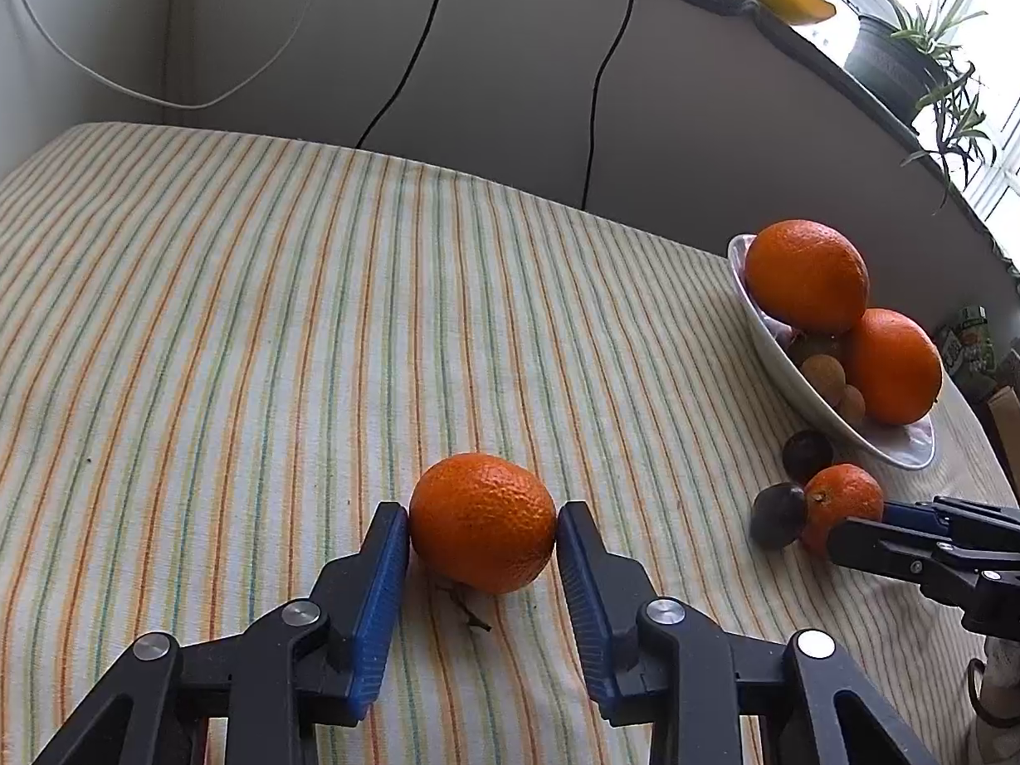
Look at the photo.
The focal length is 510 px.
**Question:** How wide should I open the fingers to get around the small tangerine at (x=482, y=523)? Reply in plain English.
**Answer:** 1.4 inches

